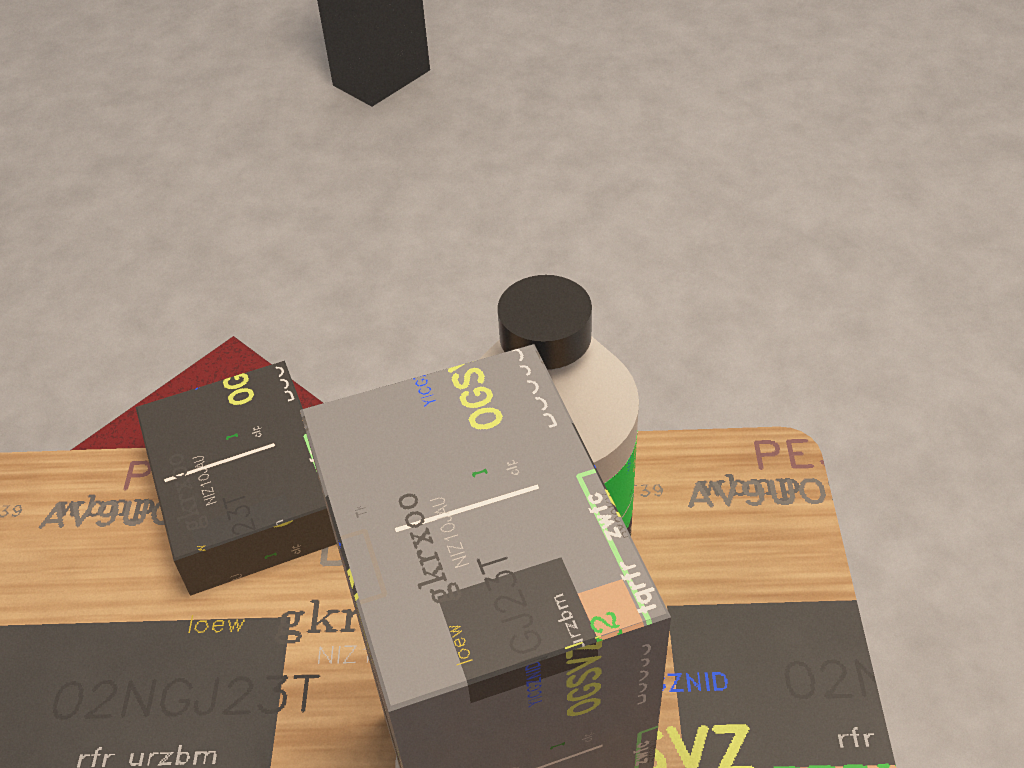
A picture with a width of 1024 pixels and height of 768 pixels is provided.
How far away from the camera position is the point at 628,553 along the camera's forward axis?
26.8 centimetres

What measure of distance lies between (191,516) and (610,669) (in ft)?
0.83

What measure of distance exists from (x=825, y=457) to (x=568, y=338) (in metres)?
1.11

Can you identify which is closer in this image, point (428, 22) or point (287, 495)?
point (287, 495)

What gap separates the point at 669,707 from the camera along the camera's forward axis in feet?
1.42

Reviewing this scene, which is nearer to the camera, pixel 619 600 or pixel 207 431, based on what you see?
pixel 619 600

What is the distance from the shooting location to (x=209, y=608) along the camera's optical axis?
0.47 metres

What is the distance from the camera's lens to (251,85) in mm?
1991

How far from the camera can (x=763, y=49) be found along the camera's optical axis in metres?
2.00

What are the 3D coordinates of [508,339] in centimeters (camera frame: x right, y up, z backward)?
(-0.1, 1.4, -36.4)

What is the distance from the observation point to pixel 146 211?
177.6cm

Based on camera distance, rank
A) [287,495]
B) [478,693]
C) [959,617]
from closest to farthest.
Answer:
[478,693], [287,495], [959,617]

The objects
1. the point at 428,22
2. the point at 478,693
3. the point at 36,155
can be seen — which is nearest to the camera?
the point at 478,693

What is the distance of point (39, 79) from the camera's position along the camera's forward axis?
6.665 ft

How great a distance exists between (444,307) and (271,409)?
1112 millimetres

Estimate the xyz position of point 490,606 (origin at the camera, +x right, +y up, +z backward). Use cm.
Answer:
(-0.5, -5.0, -26.0)

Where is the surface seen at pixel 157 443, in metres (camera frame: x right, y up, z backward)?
(-0.151, -0.025, -0.493)

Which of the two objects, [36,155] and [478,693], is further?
[36,155]

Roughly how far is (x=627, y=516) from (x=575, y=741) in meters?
0.15

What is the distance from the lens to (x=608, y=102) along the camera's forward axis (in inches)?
75.35

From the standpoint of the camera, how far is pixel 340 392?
1.51 meters

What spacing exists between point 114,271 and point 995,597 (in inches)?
49.25

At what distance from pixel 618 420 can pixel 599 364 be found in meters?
0.02
